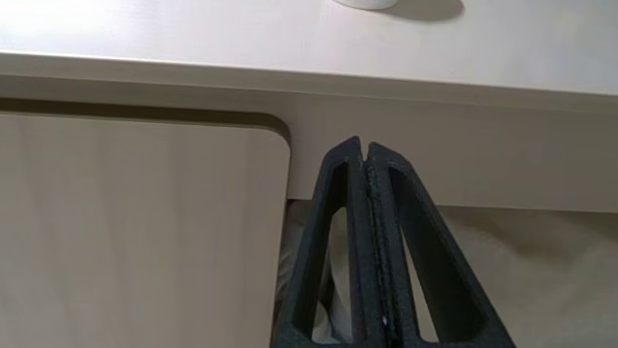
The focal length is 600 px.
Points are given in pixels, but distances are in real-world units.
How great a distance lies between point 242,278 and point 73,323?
145 mm

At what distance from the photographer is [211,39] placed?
36.1cm

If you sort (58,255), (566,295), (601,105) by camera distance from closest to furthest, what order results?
(601,105) < (58,255) < (566,295)

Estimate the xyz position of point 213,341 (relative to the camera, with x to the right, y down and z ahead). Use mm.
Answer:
(-79, 140, 501)

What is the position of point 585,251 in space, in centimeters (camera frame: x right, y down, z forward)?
(31.0, 8.7, 67.1)

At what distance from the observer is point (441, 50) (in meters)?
0.382

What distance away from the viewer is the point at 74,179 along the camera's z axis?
0.380 metres

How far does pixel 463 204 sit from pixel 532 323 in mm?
334

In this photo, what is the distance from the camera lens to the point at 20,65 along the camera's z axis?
33.3 cm

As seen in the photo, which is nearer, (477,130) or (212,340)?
(477,130)

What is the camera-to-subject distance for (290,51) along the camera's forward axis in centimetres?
36.1

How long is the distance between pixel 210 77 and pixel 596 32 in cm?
27.6

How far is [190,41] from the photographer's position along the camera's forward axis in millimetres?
358

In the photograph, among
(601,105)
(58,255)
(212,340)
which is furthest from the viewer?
(212,340)

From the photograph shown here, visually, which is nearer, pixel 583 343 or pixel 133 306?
pixel 133 306

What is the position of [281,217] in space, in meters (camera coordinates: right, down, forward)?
(-0.018, 0.030, 0.409)

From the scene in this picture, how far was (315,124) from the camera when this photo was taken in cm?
37.3

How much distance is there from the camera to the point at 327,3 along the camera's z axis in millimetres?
416

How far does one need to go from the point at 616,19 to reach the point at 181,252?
1.195 ft

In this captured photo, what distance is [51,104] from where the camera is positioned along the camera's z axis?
1.153 ft

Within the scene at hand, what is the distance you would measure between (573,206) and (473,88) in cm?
14.3

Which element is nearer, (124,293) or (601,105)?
(601,105)

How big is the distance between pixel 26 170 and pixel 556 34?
362 millimetres
